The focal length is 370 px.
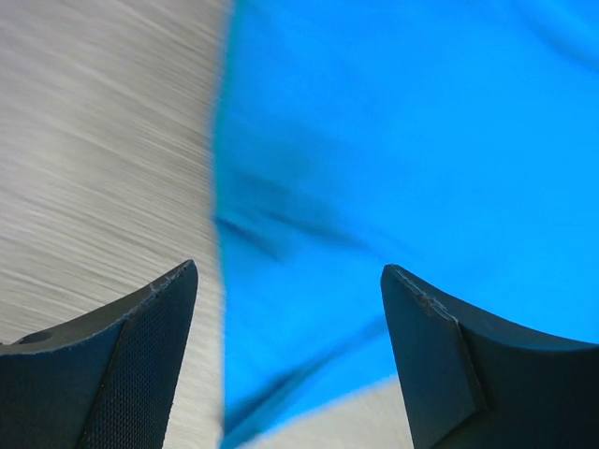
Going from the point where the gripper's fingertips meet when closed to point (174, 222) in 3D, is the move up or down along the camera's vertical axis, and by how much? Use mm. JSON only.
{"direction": "up", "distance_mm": 21}

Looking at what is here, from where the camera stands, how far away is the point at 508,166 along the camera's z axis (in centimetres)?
24.5

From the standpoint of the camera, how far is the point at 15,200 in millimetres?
185

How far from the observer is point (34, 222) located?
189mm

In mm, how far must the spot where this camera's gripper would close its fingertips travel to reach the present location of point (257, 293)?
80

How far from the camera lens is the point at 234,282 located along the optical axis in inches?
8.65

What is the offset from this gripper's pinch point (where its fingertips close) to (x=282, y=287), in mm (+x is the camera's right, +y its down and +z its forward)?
(-8, 19, 76)

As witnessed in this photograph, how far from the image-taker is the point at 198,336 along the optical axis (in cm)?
22.3

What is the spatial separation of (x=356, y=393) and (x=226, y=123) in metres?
0.200

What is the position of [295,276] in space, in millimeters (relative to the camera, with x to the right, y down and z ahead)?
(-3, 31, 226)

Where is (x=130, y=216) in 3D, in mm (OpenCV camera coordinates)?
(-93, -5, 199)

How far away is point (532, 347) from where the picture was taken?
64mm

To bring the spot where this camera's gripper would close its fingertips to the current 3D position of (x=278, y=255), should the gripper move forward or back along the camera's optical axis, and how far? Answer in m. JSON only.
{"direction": "forward", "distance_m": 0.071}

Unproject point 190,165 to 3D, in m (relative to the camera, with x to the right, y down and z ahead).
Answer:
(-0.060, -0.034, 0.201)

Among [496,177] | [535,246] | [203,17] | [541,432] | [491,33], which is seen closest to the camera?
[541,432]

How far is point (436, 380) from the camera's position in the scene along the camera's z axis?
0.310 ft

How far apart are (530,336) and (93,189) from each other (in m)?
0.200

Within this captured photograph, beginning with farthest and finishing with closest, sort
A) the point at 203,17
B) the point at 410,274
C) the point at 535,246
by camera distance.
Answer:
the point at 535,246
the point at 203,17
the point at 410,274

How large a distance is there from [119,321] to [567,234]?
303 mm

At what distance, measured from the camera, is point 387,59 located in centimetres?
21.1

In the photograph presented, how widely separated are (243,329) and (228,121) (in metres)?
0.125

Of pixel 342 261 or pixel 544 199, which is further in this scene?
pixel 544 199

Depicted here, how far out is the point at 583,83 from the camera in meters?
0.243

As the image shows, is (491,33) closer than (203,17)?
No

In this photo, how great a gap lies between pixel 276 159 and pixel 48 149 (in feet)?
0.382

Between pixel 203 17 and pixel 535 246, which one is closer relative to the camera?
pixel 203 17

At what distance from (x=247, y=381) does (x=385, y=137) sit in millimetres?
177
